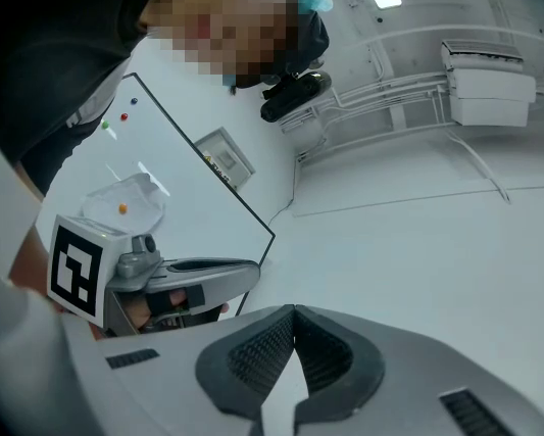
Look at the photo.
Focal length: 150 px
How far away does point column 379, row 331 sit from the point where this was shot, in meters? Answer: 0.053 meters, roughly.
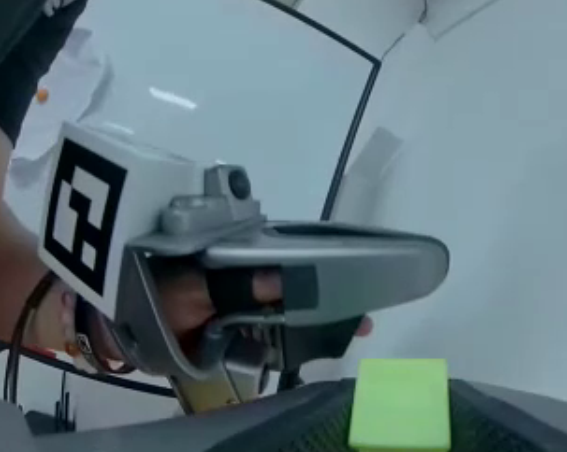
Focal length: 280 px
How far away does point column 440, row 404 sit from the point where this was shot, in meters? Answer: 0.077 meters, roughly.
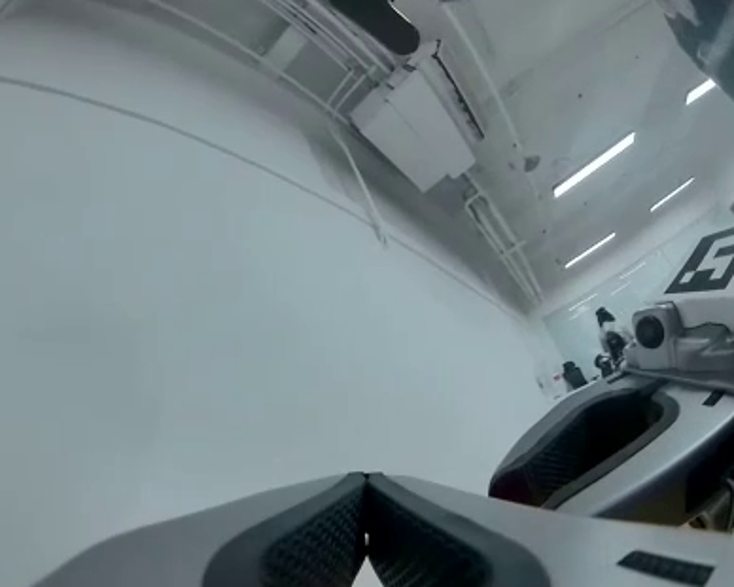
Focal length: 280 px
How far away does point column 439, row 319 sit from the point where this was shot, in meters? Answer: 1.350 meters, roughly.
